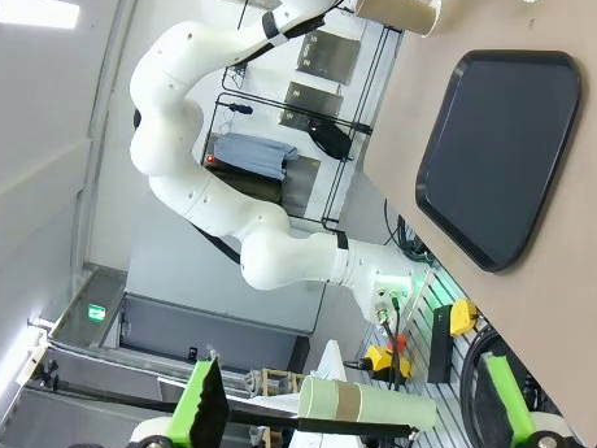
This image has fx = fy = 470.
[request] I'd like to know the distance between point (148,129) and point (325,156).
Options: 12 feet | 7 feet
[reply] 12 feet
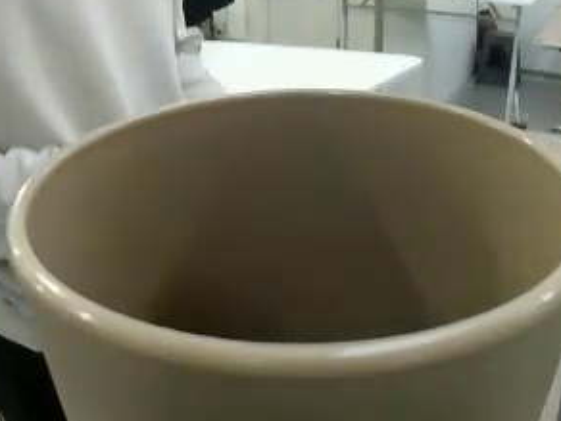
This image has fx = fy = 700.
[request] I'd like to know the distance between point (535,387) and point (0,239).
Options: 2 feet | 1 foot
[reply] 2 feet
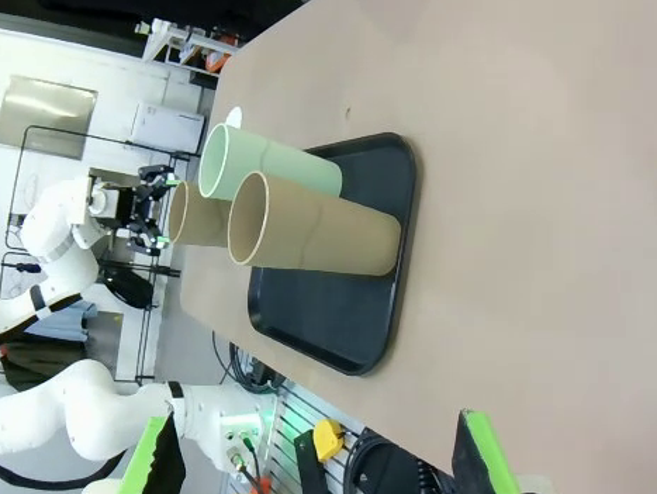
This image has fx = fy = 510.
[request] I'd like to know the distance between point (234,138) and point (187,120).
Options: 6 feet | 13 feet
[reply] 13 feet
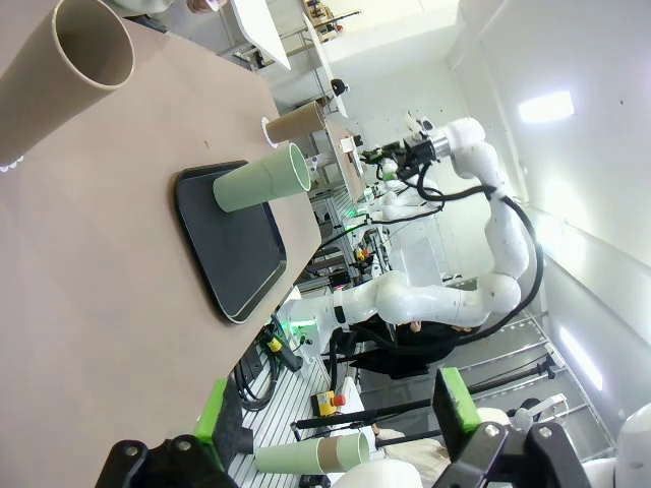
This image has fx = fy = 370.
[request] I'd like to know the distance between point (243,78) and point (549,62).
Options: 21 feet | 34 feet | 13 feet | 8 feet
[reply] 8 feet
